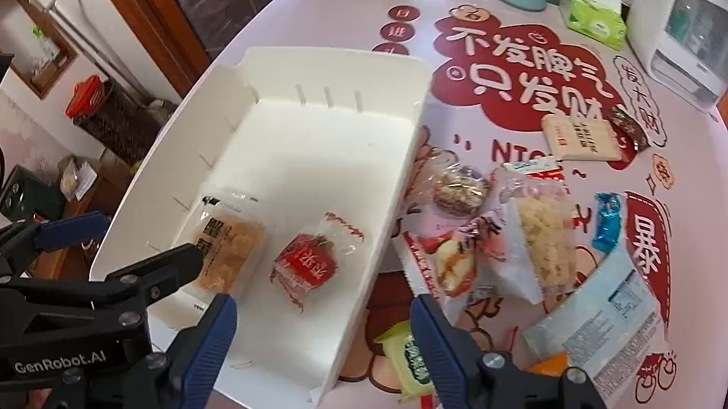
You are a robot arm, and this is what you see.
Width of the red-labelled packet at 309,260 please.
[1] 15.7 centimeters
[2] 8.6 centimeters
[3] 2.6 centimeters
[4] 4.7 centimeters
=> 4
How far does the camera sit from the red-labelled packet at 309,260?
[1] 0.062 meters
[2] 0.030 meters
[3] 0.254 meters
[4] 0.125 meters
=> 3
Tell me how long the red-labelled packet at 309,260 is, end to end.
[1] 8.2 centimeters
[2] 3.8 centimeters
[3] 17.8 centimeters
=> 1
